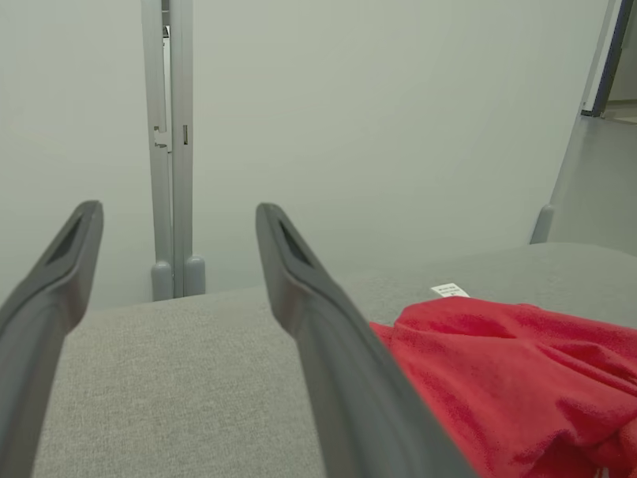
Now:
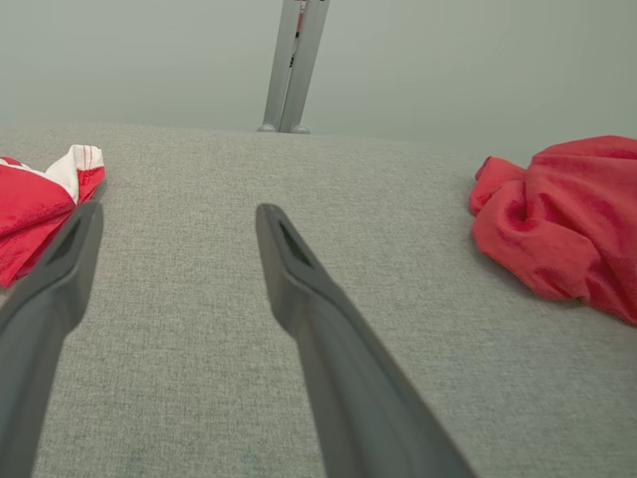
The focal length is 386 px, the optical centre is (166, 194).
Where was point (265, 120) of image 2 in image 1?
[157, 257]
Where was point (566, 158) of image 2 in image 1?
[420, 334]
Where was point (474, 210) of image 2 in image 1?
hidden
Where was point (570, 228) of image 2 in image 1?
hidden
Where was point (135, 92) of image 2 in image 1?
[15, 252]
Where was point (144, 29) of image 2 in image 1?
[13, 191]
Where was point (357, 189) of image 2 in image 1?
[233, 394]
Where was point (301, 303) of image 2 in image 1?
on the gripper
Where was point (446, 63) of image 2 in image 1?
[309, 178]
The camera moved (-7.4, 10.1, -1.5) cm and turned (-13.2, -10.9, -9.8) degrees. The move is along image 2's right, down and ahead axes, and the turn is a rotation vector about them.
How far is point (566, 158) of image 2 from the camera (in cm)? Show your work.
Same point in image 1: (420, 334)
Lens distortion: too large to triangulate
Depth by eye ≈ 27.1 cm
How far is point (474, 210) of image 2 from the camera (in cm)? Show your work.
Same point in image 1: hidden, so can't triangulate
Depth by eye ≈ 29.5 cm
